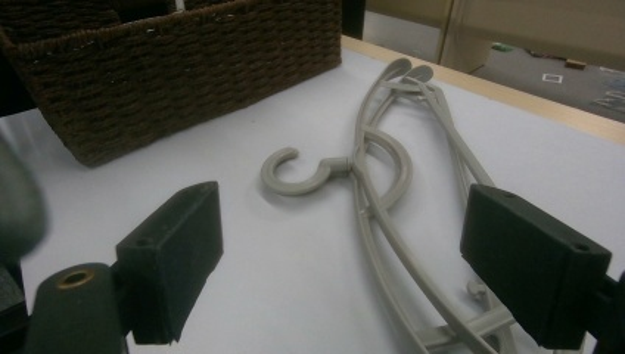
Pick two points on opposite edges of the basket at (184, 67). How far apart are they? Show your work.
True size ~ 29.3 cm
Edges: (24, 83), (298, 83)
Size in pixels = 298 - 24 = 274 px
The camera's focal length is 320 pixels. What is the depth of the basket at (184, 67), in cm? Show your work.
Depth = focal length * true size / size in pixels = 320 * 29.3 / 274 = 34.2 cm
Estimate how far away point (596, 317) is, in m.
0.064
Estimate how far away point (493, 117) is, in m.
0.369
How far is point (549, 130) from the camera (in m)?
0.345
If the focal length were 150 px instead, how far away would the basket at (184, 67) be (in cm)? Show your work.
Depth = focal length * true size / size in pixels = 150 * 29.3 / 274 = 16.0 cm
